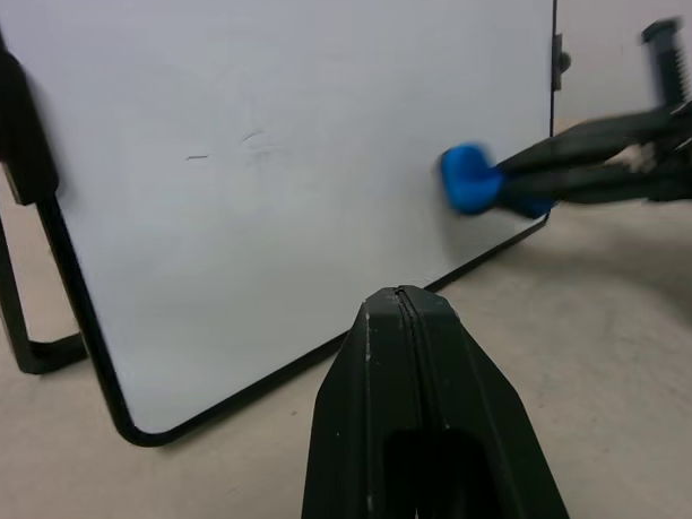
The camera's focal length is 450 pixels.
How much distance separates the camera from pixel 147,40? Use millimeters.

It's about 122 mm away.

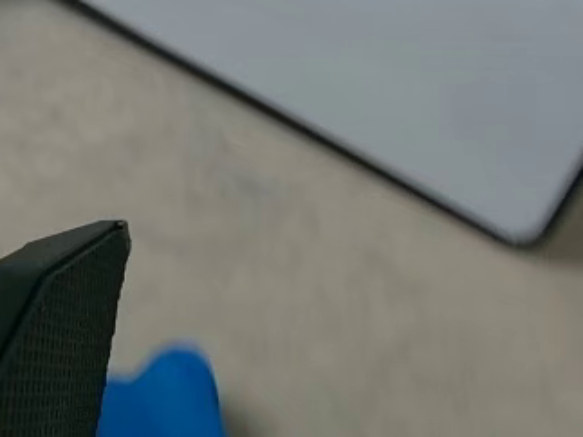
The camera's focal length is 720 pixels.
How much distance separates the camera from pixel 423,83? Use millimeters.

It's about 231 mm away.

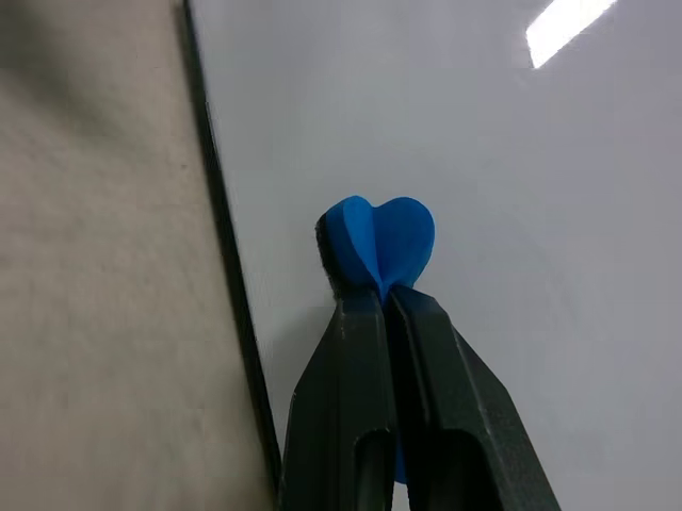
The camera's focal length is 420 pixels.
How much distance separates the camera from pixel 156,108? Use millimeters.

It's about 161 mm away.

